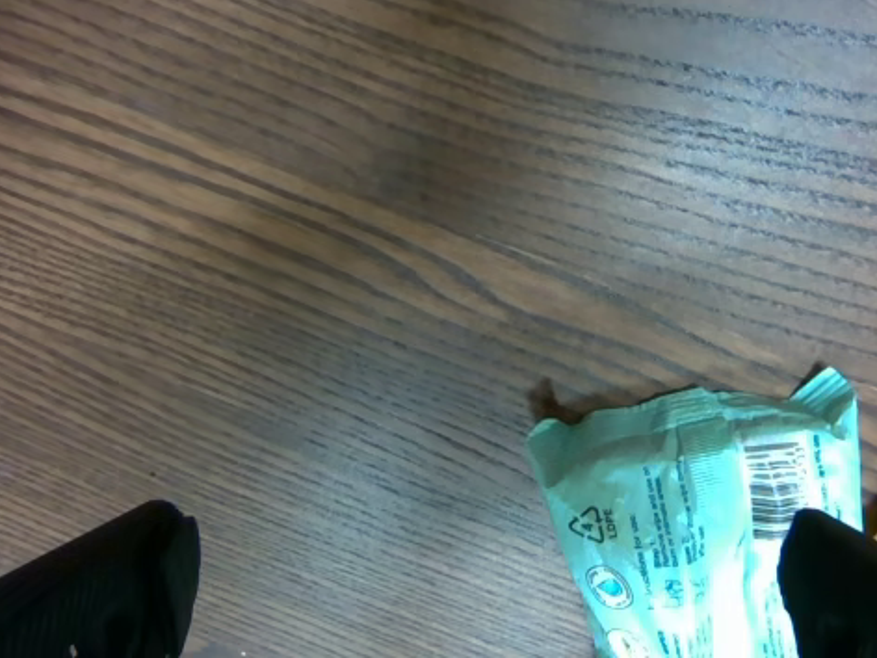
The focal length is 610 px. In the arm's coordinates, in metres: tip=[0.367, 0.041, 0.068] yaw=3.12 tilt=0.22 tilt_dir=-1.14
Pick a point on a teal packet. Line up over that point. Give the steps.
Teal packet: at (680, 478)
Going straight down, the gripper lands at: (500, 378)
Gap right in the image ≈ 0.045 m
Gap up in the image ≈ -0.015 m
Image right, in the arm's axes = (cos(yaw), sin(yaw)) = (cos(3.12), sin(3.12)) = (-1.000, 0.022)
Image up, in the arm's axes = (-sin(yaw), cos(yaw)) = (-0.022, -1.000)
Move = gap right · image right + gap up · image up = 0.045 · (-1.000, 0.022) + (-0.015) · (-0.022, -1.000) = (-0.045, 0.016) m
New position = tip + move = (0.367, 0.041) + (-0.045, 0.016) = (0.322, 0.057) m
Length of the move = √((-0.045)² + 0.016²) = 0.048 m
Lined up before the move (within 0.02 m)? 0.048 ≥ 0.02, so no
